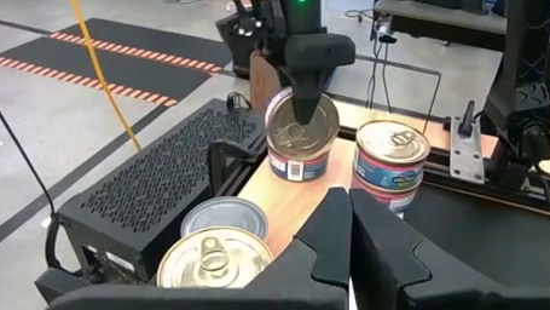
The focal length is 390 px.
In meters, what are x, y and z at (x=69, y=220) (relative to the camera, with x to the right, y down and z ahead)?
(-0.447, 0.144, 0.900)

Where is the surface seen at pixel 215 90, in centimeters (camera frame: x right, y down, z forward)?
(-36.3, -40.3, 247.0)

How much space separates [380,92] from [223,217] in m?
2.256

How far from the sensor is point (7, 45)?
2906 millimetres

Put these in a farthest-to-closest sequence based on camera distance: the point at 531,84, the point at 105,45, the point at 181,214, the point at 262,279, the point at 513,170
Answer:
the point at 105,45, the point at 181,214, the point at 513,170, the point at 531,84, the point at 262,279

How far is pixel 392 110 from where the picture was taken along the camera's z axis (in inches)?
91.23

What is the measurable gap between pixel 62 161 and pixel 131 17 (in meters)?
1.943

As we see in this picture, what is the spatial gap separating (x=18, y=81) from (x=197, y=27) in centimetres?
136.1

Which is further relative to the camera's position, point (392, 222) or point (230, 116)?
point (230, 116)

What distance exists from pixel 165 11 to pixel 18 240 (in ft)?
8.442

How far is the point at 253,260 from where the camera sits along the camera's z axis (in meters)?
0.309

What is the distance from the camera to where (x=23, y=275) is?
142.4 centimetres

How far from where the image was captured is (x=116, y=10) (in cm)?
353.9

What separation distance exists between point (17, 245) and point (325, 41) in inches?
62.33

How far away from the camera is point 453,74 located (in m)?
2.736

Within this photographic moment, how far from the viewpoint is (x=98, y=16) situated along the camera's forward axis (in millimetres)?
3419

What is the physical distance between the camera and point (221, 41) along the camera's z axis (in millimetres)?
3064

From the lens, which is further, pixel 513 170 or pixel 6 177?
pixel 6 177

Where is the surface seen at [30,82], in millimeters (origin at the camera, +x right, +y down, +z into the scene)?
(-1478, -439, 2492)

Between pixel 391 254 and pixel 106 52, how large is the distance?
10.286 ft

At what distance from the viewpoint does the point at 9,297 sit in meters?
1.362

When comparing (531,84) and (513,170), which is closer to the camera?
(531,84)

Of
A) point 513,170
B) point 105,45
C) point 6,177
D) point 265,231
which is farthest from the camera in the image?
point 105,45
